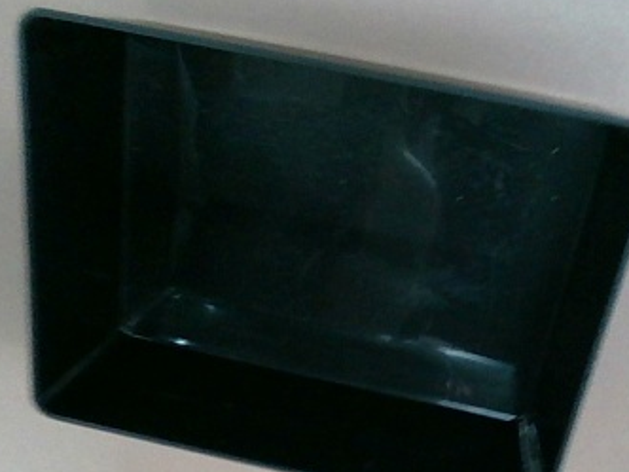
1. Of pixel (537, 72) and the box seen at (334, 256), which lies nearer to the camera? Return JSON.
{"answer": "pixel (537, 72)"}
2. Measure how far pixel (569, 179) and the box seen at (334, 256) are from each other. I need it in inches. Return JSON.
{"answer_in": 6.4}
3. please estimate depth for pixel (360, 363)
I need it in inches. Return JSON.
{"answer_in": 20.5}
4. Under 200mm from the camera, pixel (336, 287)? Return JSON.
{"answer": false}
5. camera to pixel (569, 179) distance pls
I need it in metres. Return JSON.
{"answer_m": 0.444}
